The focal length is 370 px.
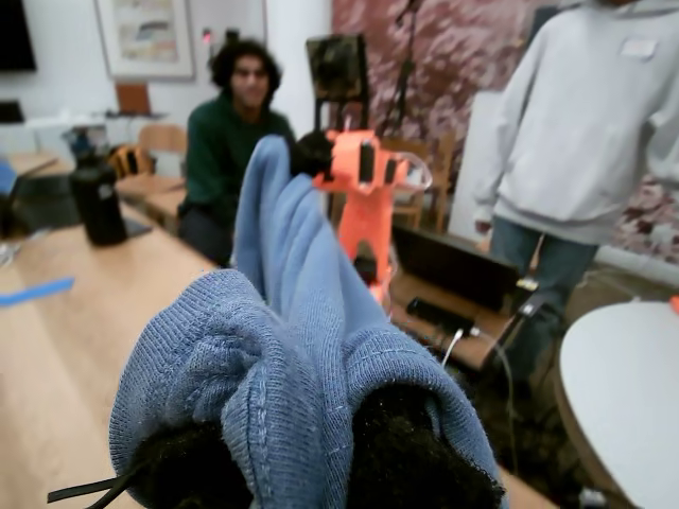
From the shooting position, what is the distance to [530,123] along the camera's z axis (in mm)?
938

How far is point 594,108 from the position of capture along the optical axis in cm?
82.8

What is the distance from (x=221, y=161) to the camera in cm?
143.0

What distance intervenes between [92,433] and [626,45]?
3.826 ft

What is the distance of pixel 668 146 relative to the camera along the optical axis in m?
0.794

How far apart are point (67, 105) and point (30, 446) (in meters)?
3.421

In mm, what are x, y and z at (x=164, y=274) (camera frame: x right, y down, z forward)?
(-385, 49, 817)

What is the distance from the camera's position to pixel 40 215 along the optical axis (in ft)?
3.400

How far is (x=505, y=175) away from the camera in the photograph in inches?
40.54

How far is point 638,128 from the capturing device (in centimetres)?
80.1

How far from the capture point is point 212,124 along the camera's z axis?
136.2 cm

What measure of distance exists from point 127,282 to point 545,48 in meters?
1.100

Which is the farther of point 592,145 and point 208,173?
point 208,173

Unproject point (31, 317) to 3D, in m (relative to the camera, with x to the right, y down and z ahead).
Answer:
(-0.535, 0.114, 0.639)

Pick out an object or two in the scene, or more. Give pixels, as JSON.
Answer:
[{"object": "fabric", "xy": [298, 319]}]

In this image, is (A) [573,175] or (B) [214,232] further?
(B) [214,232]

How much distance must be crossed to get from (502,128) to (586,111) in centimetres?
20.2
